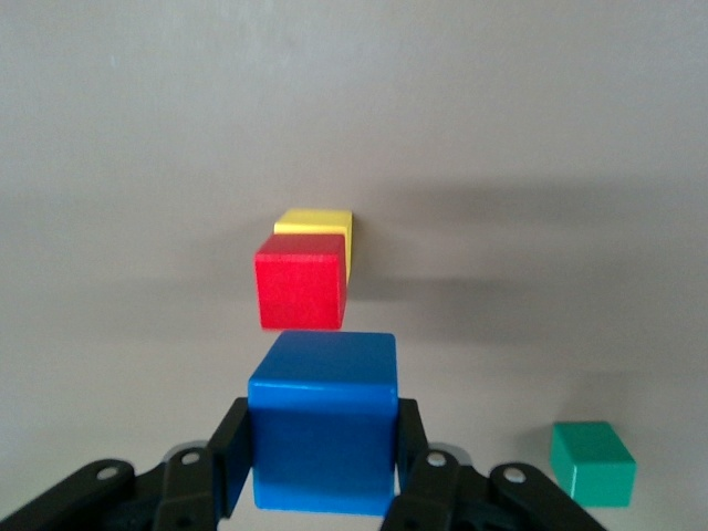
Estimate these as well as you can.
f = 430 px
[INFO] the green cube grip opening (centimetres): 6.9
